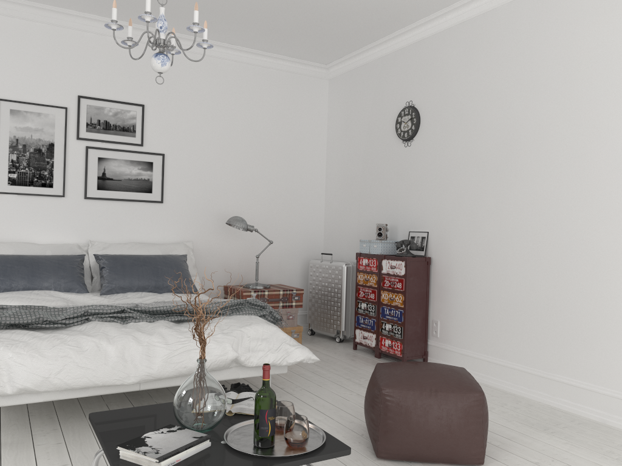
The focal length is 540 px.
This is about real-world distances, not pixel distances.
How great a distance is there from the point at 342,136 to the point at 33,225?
321 cm

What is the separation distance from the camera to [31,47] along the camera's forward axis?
15.5 ft

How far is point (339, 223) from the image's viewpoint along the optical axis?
5.98 metres

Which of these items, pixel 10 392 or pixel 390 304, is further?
pixel 390 304

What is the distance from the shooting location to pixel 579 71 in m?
3.54

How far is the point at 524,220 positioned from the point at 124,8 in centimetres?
378

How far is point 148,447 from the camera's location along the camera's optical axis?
1869 millimetres

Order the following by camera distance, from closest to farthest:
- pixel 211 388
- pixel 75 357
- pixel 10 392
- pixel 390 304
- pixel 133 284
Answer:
pixel 211 388 → pixel 10 392 → pixel 75 357 → pixel 133 284 → pixel 390 304

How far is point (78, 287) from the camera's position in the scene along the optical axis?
4.30 meters

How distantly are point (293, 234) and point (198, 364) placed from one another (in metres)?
3.95

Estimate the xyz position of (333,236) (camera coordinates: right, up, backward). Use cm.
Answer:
(25, -4, -608)

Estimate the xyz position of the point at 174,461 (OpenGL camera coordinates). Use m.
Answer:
(-0.47, -0.78, -1.83)

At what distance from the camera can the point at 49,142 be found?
189 inches

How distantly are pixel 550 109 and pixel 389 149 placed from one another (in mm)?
1764

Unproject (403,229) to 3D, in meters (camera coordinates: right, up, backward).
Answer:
(0.86, 0.04, -5.03)

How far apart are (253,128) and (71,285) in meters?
2.51

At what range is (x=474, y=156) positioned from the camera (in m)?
4.30

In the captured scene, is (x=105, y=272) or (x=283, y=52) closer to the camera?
(x=105, y=272)

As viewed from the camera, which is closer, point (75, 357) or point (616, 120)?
point (75, 357)

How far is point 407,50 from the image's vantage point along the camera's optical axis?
16.5 ft

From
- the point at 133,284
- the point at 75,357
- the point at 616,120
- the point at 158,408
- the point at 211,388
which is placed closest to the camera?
the point at 211,388

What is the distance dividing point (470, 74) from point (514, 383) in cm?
243

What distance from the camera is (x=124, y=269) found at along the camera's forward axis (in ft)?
14.9
